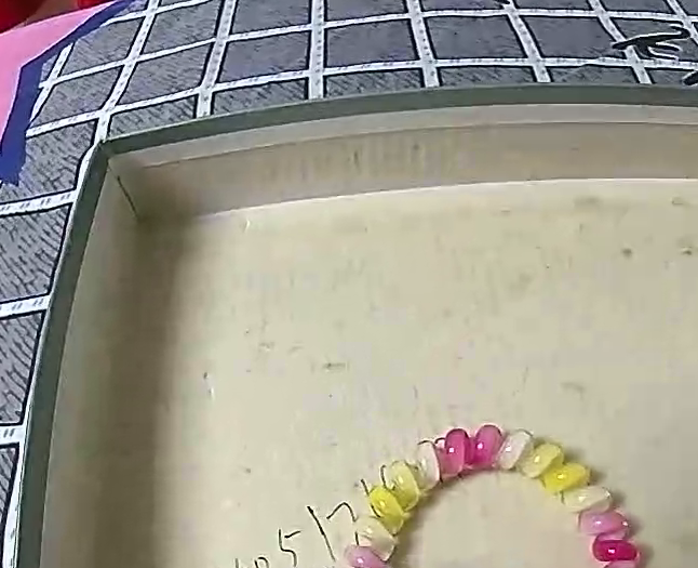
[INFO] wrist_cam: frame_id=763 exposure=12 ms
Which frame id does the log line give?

763

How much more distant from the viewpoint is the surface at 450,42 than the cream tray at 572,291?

7.7 centimeters

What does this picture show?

A ring of pink, yellow and pale beads lies in a shallow cream box with handwriting on its base, set on a grey and white checked cloth.

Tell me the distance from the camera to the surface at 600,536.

12.4 centimeters

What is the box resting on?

A grey cloth with a white grid pattern

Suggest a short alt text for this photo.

Colourful beaded ring in a shallow box

